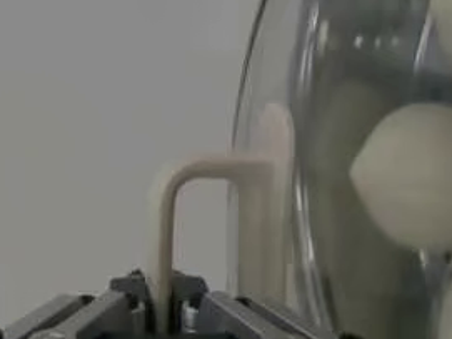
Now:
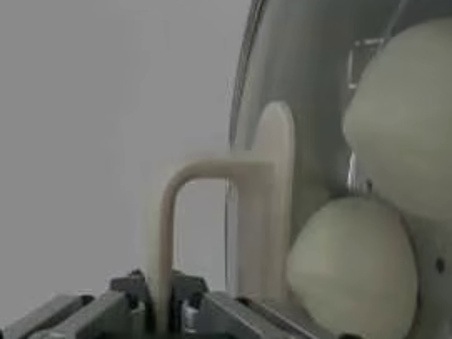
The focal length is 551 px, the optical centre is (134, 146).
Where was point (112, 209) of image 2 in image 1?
[155, 151]
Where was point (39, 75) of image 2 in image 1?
[84, 16]
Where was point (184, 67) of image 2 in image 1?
[229, 9]
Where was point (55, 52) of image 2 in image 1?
out of view
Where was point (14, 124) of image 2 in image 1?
[58, 64]
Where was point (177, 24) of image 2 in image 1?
out of view
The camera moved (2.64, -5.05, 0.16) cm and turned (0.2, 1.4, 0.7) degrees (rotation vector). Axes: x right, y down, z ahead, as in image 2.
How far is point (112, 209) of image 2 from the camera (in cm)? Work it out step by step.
In image 1: (155, 151)
Lens distortion: small
With the camera's turn undone = (155, 151) rotated by (-0.2, -1.4, -0.7) degrees = (142, 153)
Disparity in y = 153 - 209 = -56 px
Pixels from centre = 153 - 146 = 7 px
Depth = (focal length · move down - pixels from centre · move ahead) / disparity = (551 · (-5.05) - 7 · 0.16) / (-56) = (-2782.55 - 1.12) / (-56) = -2783.67 / (-56) = 49.7 cm
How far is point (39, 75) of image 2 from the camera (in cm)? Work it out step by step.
In image 1: (84, 16)
Lens distortion: small
With the camera's turn undone = (84, 16) rotated by (-0.2, -1.4, -0.7) degrees = (69, 18)
Disparity in y = 18 - 75 = -57 px
Pixels from centre = 18 - 146 = -128 px
Depth = (focal length · move down - pixels from centre · move ahead) / disparity = (551 · (-5.05) - (-128) · 0.16) / (-57) = (-2782.55 - (-20.48)) / (-57) = -2762.07 / (-57) = 48.5 cm
